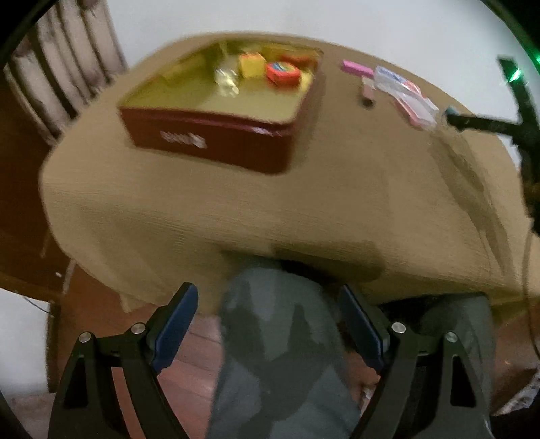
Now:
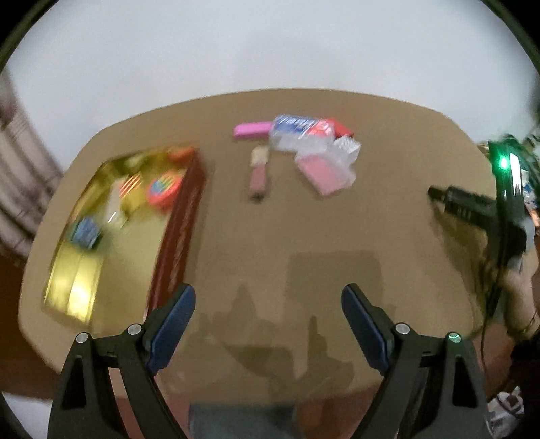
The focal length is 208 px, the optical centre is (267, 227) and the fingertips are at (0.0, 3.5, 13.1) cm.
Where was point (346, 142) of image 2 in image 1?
[429, 102]
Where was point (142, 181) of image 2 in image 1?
[260, 60]
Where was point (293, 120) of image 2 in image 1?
[392, 73]
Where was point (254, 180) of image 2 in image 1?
[365, 92]
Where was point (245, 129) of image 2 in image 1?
[352, 65]
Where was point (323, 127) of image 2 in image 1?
[414, 86]
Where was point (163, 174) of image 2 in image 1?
[281, 63]
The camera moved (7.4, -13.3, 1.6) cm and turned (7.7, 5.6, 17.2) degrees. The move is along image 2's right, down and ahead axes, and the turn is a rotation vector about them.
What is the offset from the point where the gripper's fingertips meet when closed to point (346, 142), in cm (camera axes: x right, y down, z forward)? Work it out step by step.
In image 1: (429, 102)
Lens distortion: too large to triangulate
Depth ~ 26.3 cm
Right of the camera ~ 11.2 cm
Down from the camera ~ -12.1 cm
Offset = (right, down, depth) - fingertips = (11.2, -12.1, 26.3) - (0.0, 3.5, 13.1) = (11.2, -15.6, 13.2) cm
Between the fingers? no
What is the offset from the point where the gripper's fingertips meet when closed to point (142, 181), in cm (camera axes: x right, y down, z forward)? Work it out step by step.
In image 1: (260, 60)
Lens distortion: too large to triangulate
Depth ~ 24.5 cm
Right of the camera ~ -17.3 cm
Down from the camera ~ -6.4 cm
Offset = (right, down, depth) - fingertips = (-17.3, -6.4, 24.5) - (0.0, 3.5, 13.1) = (-17.3, -9.9, 11.4) cm
Between the fingers? no
